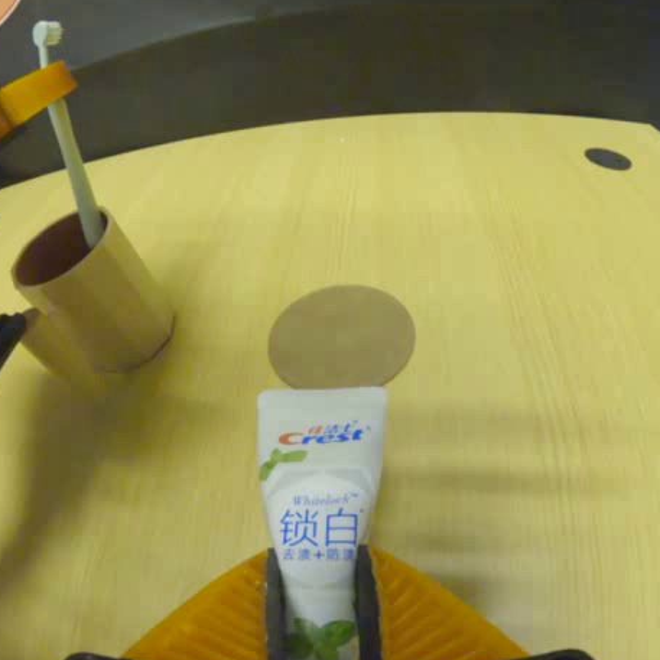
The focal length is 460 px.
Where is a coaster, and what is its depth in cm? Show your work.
Position in the image: (341, 341)
Edges: (269, 337), (413, 337)
Size in pixels = 413 - 269 = 144 px
Real size ≈ 9.6 cm
Distance = focal length * real size / size in pixels = 460 * 9.6 / 144 = 30.7 cm
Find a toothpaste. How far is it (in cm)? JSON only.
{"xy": [321, 423], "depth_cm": 16.6}
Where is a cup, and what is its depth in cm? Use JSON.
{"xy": [90, 286], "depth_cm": 25.4}
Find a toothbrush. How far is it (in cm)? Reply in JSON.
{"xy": [84, 197], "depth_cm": 23.8}
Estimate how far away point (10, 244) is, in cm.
47.6
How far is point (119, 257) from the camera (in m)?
0.263
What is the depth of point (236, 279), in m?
0.358
